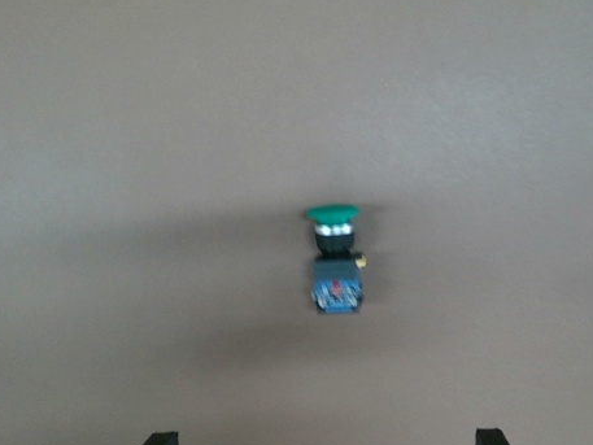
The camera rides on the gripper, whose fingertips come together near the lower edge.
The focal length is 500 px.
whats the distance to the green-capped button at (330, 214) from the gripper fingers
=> I'd put it at 22.3 centimeters.
